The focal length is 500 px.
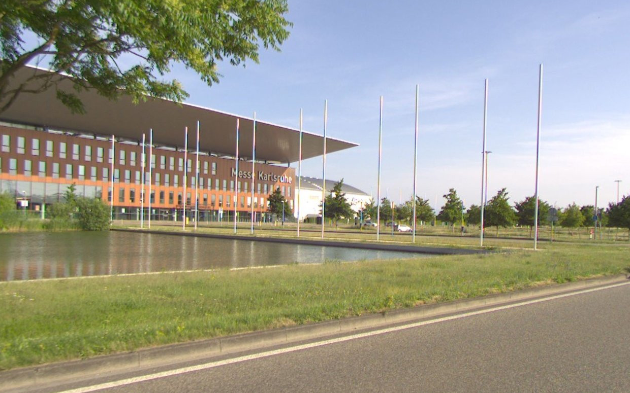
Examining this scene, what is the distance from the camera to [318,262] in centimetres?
1951

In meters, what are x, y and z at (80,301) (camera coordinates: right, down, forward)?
(-4.75, 2.05, 10.04)

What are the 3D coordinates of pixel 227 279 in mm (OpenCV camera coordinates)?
(-2435, 2232, 13940)

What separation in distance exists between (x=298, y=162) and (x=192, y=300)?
38.2 meters

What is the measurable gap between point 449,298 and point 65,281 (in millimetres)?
9594

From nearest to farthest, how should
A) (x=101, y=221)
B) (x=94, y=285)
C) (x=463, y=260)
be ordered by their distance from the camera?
(x=94, y=285), (x=463, y=260), (x=101, y=221)

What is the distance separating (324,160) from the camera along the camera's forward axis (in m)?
44.9

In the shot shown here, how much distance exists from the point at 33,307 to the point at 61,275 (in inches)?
187

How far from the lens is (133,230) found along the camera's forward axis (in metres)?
59.4

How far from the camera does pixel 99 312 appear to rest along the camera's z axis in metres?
9.47

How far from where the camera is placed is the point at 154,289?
12.0m

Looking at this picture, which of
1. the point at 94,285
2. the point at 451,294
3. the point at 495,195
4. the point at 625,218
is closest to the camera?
the point at 451,294

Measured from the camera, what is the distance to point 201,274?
47.8ft

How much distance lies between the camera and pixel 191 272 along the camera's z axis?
47.8ft

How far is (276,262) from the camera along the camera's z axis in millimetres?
18218

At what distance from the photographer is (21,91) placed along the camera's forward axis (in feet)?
36.0

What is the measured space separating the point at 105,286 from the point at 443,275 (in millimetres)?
10353

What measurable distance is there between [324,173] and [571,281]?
33.2 metres

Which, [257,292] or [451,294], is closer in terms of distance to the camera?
[451,294]

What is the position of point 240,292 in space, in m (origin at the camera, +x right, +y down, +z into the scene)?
(-1.80, 2.23, 12.00)

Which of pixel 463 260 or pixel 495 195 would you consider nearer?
pixel 463 260

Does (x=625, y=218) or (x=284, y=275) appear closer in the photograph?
(x=284, y=275)

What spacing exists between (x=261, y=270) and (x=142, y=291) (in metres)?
6.32
